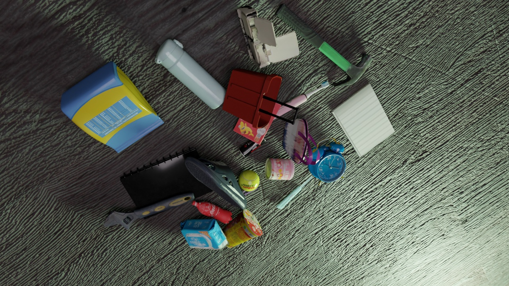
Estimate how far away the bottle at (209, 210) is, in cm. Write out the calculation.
Opposite edges: (192, 202), (232, 219)
Physical size: about 13.7 cm
Size in the image = sqrt((232 - 192)^2 + (219 - 202)^2) = 43 px
Focal length: about 360 px
Distance = focal length * physical size / size in the image = 360 * 13.7 / 43 = 114.7 cm
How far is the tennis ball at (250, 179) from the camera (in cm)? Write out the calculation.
Opposite edges: (248, 169), (248, 191)
Physical size: about 6.8 cm
Size in the image = 191 - 169 = 22 px
Distance = focal length * physical size / size in the image = 360 * 6.8 / 22 = 111.3 cm
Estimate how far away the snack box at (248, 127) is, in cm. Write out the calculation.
Opposite edges: (276, 103), (255, 142)
Physical size: about 12.7 cm
Size in the image = sqrt((276 - 255)^2 + (142 - 103)^2) = 44 px
Distance = focal length * physical size / size in the image = 360 * 12.7 / 44 = 103.9 cm
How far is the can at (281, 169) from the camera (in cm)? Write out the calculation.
Opposite edges: (265, 169), (294, 169)
Physical size: about 9.1 cm
Size in the image = 294 - 265 = 29 px
Distance = focal length * physical size / size in the image = 360 * 9.1 / 29 = 113.0 cm
